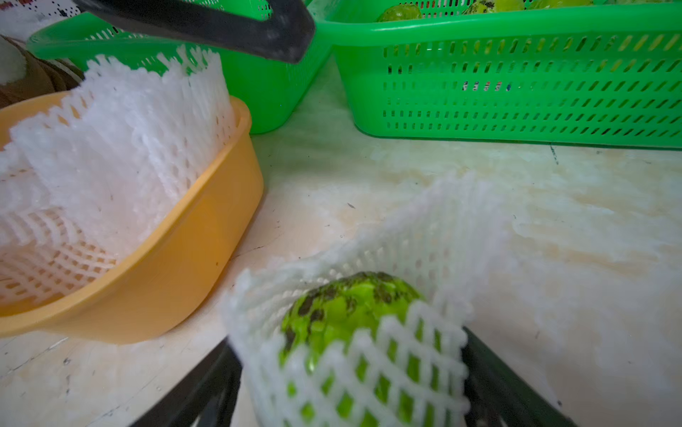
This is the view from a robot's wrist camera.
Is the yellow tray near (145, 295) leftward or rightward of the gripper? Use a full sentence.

To grasp the yellow tray, the jaws have to slide left.

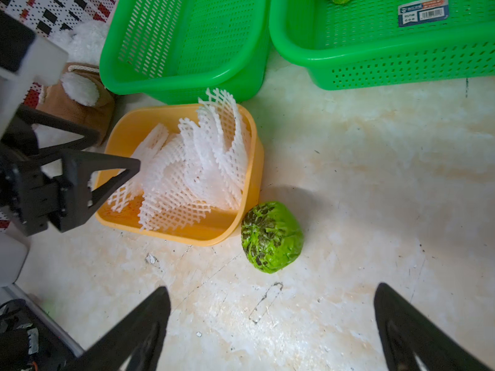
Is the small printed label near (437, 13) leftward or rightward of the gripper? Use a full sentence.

To grasp the small printed label near (437, 13), the jaws have to slide right.

